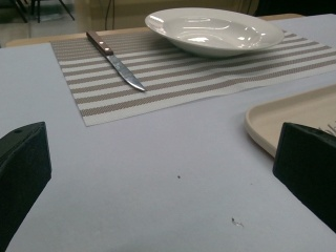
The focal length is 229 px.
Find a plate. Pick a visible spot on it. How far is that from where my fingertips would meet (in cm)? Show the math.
Where the fingertips would meet: at (157, 130), depth: about 11.2 cm
Plate: at (213, 30), depth: about 41.3 cm
Ahead = object depth - fingertip depth = 41.3 - 11.2 = 30.1 cm
Right of the fingertips: about 12.8 cm
Down from the fingertips: about -17.7 cm
Total distance = sqrt(ahead^2 + right^2 + down^2) = sqrt(30.1^2 + 12.8^2 + (-17.7)^2) = 37.2 cm
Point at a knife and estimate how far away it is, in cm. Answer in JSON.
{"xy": [116, 59], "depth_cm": 31.8}
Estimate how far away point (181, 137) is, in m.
0.205
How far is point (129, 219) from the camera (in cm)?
14.4
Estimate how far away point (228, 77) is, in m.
0.295
